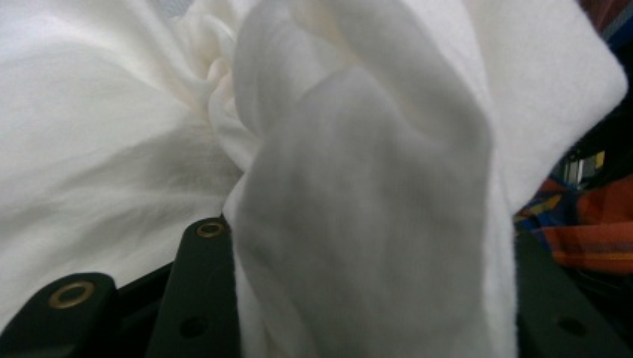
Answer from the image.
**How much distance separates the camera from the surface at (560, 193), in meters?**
0.394

